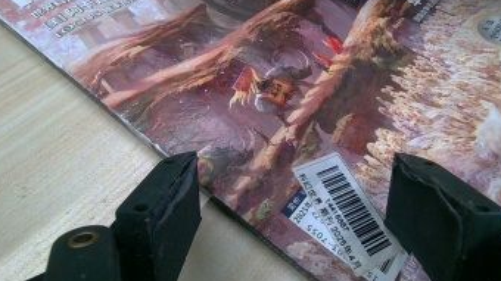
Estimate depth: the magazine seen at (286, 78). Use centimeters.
13.9 cm
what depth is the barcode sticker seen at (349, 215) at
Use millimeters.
113 mm
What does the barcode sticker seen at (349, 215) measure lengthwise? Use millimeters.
42 mm
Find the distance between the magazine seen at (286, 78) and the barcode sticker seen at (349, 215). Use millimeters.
64 mm
